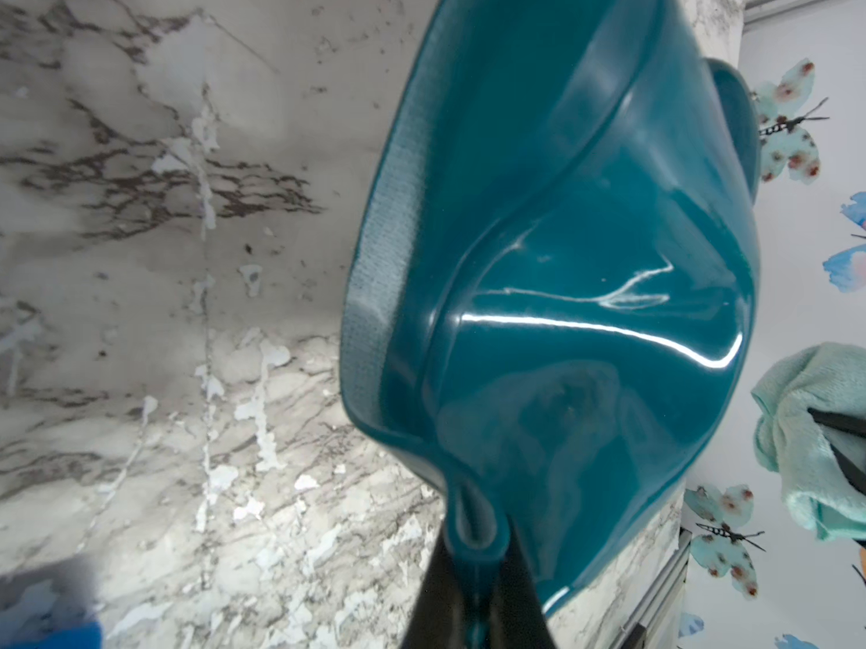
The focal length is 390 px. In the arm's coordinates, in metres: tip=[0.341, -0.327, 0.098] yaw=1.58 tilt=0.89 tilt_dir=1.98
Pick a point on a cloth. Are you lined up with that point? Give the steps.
Cloth: pixel (843, 379)
Where the gripper would land if it went straight down: (306, 426)
Offset right in the image ≈ 0.314 m
Offset up in the image ≈ -0.029 m (measured parallel to the ground, though from here the point appears above the landing spot)
Image right, in the arm's axes = (cos(yaw), sin(yaw)) = (cos(1.58), sin(1.58)) = (-0.009, 1.000)
Image up, in the arm's axes = (-sin(yaw), cos(yaw)) = (-1.000, -0.009)
Move = offset right * image right + offset up * image up = 0.314 * (-0.009, 1.000) + (-0.029) * (-1.000, -0.009) = (0.026, 0.314) m
Target = tip + move = (0.341, -0.327) + (0.026, 0.314) = (0.367, -0.013) m
Length of the move = sqrt(0.026^2 + 0.314^2) = 0.315 m
Lined up (within 0.02 m)? 0.315 >= 0.02, so no
